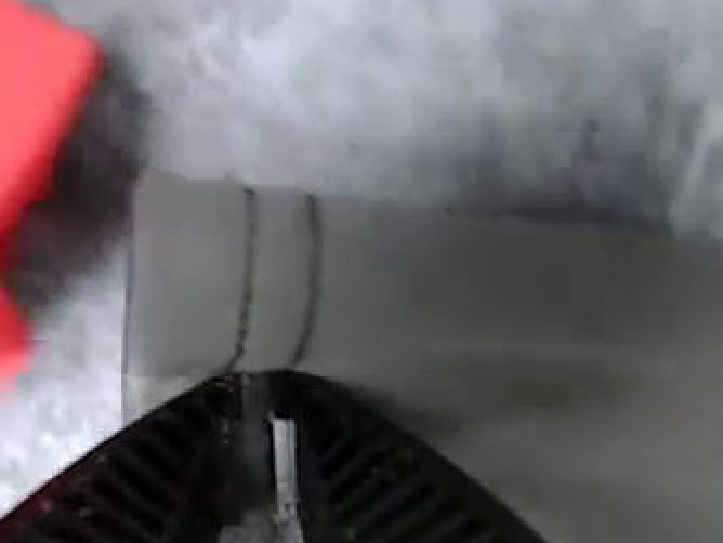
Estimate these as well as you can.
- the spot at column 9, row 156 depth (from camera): 7.6 cm
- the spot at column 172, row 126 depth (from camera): 9.2 cm
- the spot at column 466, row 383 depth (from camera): 12.4 cm
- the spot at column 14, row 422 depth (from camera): 11.2 cm
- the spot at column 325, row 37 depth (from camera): 8.8 cm
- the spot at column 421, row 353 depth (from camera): 12.1 cm
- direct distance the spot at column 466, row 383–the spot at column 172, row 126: 5.2 cm
